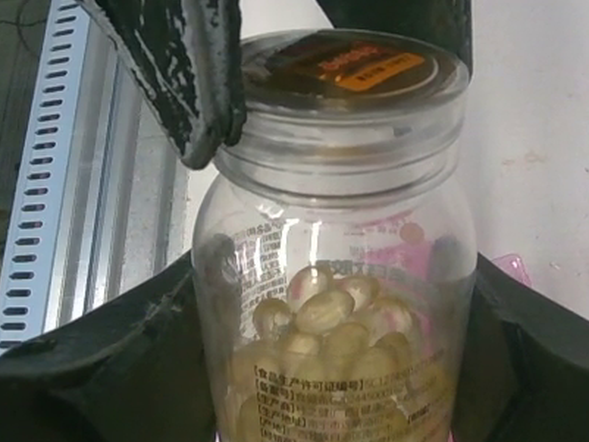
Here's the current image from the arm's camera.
Prompt: If I'm looking through this camera, how far away is the point at (x=74, y=348)? (Unit: m)
Response: 0.078

Prompt: Calculate the distance from the point at (x=388, y=91) to the point at (x=275, y=19). (Unit: m)
Response: 0.309

Prompt: the depth at the point at (x=82, y=191)? (Unit: m)
Response: 0.380

Prompt: Note to self: check how much farther the point at (x=494, y=162) is from the camera than the point at (x=365, y=257). (Unit: m)
Response: 0.215

Prompt: what is distance of the point at (x=275, y=19) to the camera
(Unit: m)
Response: 0.363

Prompt: How far apart, point to point, are the point at (x=494, y=162) and the point at (x=365, y=257)? (Unit: m)
Response: 0.239

Prompt: From where this photo was taken, how far away is the point at (x=290, y=407)? (Unit: m)
Response: 0.095

Prompt: Roughly how far is the point at (x=290, y=407) from the point at (x=82, y=191) in the actual scene? (Unit: m)
Response: 0.320

